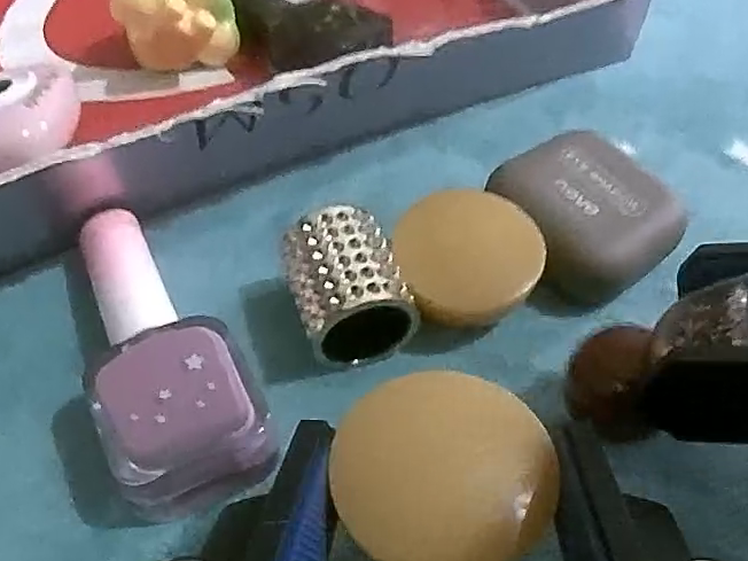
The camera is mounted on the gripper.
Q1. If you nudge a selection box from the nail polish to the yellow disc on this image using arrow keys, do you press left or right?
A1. Right

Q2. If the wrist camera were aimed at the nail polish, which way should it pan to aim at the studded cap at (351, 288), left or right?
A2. Right

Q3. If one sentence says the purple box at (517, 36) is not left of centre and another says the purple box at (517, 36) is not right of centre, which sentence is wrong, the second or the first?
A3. The second

